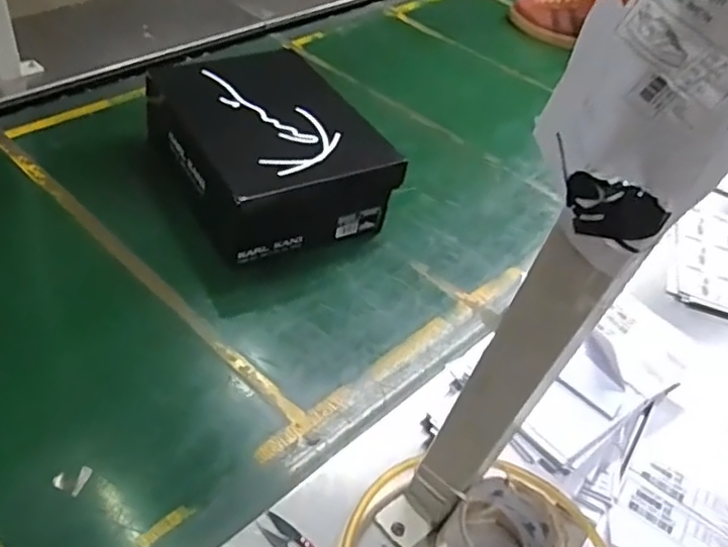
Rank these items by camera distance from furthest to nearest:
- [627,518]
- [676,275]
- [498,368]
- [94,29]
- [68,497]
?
1. [94,29]
2. [676,275]
3. [627,518]
4. [68,497]
5. [498,368]

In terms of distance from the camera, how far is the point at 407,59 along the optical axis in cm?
127.7

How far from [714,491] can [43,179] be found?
85.7 cm

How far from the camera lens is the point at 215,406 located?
2.061 ft

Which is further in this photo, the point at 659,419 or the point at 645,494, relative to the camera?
the point at 659,419

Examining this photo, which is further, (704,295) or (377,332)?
(704,295)

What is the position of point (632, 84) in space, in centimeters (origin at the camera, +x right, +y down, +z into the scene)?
(11.0, -7.9, 29.5)

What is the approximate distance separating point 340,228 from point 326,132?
12.3 centimetres

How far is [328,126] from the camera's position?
83.4cm

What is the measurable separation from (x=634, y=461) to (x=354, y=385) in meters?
0.277

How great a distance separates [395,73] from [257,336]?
712mm

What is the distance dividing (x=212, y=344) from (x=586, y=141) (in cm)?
45.7

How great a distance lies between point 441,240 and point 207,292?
1.124 ft

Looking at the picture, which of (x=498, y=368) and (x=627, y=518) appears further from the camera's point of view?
(x=627, y=518)

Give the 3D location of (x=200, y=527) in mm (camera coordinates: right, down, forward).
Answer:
(-146, 227, 526)

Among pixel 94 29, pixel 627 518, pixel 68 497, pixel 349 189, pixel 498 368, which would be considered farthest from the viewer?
pixel 94 29

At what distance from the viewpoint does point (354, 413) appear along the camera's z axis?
0.643 m

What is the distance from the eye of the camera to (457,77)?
1.244 metres

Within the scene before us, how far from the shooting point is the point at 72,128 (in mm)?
913

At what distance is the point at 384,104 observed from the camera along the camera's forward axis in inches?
45.58

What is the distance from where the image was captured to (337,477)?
55.4 centimetres

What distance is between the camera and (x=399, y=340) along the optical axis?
0.740 m

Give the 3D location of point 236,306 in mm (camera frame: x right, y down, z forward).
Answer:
(-155, 40, 730)
